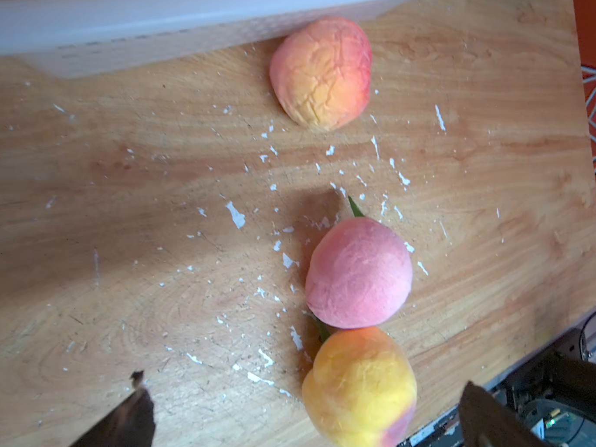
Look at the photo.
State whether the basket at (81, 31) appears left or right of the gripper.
Left.
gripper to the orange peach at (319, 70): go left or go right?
Right.
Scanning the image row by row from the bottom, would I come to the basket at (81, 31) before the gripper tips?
No.
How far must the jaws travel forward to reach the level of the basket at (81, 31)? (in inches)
~2.0 inches.
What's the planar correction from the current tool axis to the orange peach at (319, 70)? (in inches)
Right 0.6 inches, up 3.7 inches.
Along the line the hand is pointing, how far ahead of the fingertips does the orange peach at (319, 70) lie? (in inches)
~6.0 inches.
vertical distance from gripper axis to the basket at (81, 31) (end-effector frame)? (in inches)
Up 4.0 inches.
